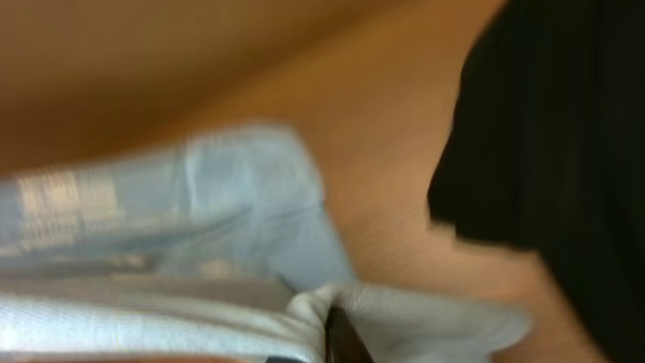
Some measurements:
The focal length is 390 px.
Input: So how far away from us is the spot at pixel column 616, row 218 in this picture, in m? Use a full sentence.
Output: From the viewpoint of this photo, the spot at pixel column 616, row 218 is 0.371 m away.
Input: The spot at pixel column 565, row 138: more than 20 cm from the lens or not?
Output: yes
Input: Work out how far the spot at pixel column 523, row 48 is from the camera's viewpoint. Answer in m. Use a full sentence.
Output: From the viewpoint of this photo, the spot at pixel column 523, row 48 is 0.437 m away.
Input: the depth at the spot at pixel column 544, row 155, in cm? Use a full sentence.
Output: The spot at pixel column 544, row 155 appears at a camera distance of 40.2 cm.
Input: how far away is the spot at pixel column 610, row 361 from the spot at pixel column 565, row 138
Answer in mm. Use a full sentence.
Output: The real-world distance between the spot at pixel column 565, row 138 and the spot at pixel column 610, row 361 is approximately 215 mm.
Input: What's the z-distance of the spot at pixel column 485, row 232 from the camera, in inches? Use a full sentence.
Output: Looking through the camera, the spot at pixel column 485, row 232 is about 16.2 in away.
